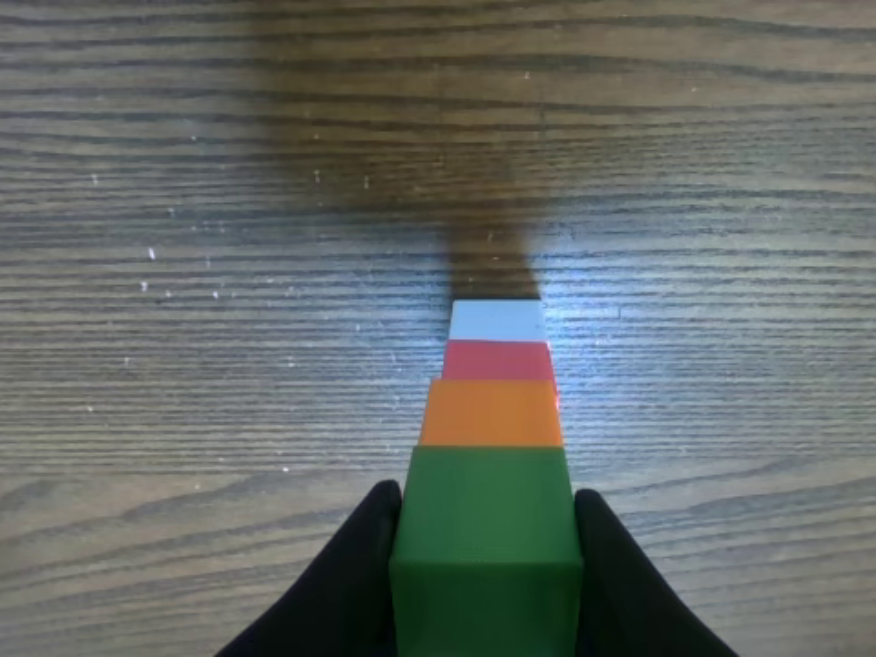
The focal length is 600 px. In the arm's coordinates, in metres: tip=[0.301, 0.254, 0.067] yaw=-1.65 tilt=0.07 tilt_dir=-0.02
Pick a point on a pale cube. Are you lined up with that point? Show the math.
Pale cube: at (500, 320)
Spot straight below the gripper: (491, 319)
Error right in the image: about 0.003 m
Error up in the image: about 0.006 m
Image right, in the arm's axes = (cos(yaw), sin(yaw)) = (cos(-1.65), sin(-1.65)) = (-0.079, -0.997)
Image up, in the arm's axes = (-sin(yaw), cos(yaw)) = (0.997, -0.079)
Move = error right * image right + error up * image up = 0.003 * (-0.079, -0.997) + 0.006 * (0.997, -0.079) = (0.006, -0.003) m
Goal = tip + move = (0.301, 0.254) + (0.006, -0.003) = (0.307, 0.251) m
Length of the move = sqrt(0.006^2 + (-0.003)^2) = 0.007 m
Lined up (within 0.02 m)? 0.007 < 0.02, so yes
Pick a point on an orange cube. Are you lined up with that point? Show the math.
Orange cube: at (491, 411)
Spot straight below the gripper: (491, 319)
Error right in the image: about 0.001 m
Error up in the image: about 0.012 m (measured in the arm's xy plane; from this camera angle, the point appears below the landing spot)
Image right, in the arm's axes = (cos(yaw), sin(yaw)) = (cos(-1.65), sin(-1.65)) = (-0.079, -0.997)
Image up, in the arm's axes = (-sin(yaw), cos(yaw)) = (0.997, -0.079)
Move = error right * image right + error up * image up = 0.001 * (-0.079, -0.997) + 0.012 * (0.997, -0.079) = (0.012, -0.002) m
Goal = tip + move = (0.301, 0.254) + (0.012, -0.002) = (0.313, 0.252) m
Length of the move = sqrt(0.012^2 + (-0.002)^2) = 0.012 m
Lined up (within 0.02 m)? 0.012 < 0.02, so yes
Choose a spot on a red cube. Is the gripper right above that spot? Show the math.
Red cube: at (497, 358)
Spot straight below the gripper: (491, 319)
Error right in the image: about 0.002 m
Error up in the image: about 0.009 m (measured in the arm's xy plane; from this camera angle, the point appears below the landing spot)
Image right, in the arm's axes = (cos(yaw), sin(yaw)) = (cos(-1.65), sin(-1.65)) = (-0.079, -0.997)
Image up, in the arm's axes = (-sin(yaw), cos(yaw)) = (0.997, -0.079)
Move = error right * image right + error up * image up = 0.002 * (-0.079, -0.997) + 0.009 * (0.997, -0.079) = (0.009, -0.003) m
Goal = tip + move = (0.301, 0.254) + (0.009, -0.003) = (0.310, 0.251) m
Length of the move = sqrt(0.009^2 + (-0.003)^2) = 0.009 m
Lined up (within 0.02 m)? 0.009 < 0.02, so yes
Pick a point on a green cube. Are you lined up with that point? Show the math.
Green cube: at (486, 502)
Spot straight below the gripper: (491, 319)
Error right in the image: about 0.000 m
Error up in the image: about 0.011 m (measured in the arm's xy plane; from this camera angle, the point appears below the landing spot)
Image right, in the arm's axes = (cos(yaw), sin(yaw)) = (cos(-1.65), sin(-1.65)) = (-0.079, -0.997)
Image up, in the arm's axes = (-sin(yaw), cos(yaw)) = (0.997, -0.079)
Move = error right * image right + error up * image up = 0.000 * (-0.079, -0.997) + 0.011 * (0.997, -0.079) = (0.011, -0.001) m
Goal = tip + move = (0.301, 0.254) + (0.011, -0.001) = (0.312, 0.253) m
Length of the move = sqrt(0.011^2 + (-0.001)^2) = 0.011 m
Lined up (within 0.02 m)? 0.011 < 0.02, so yes
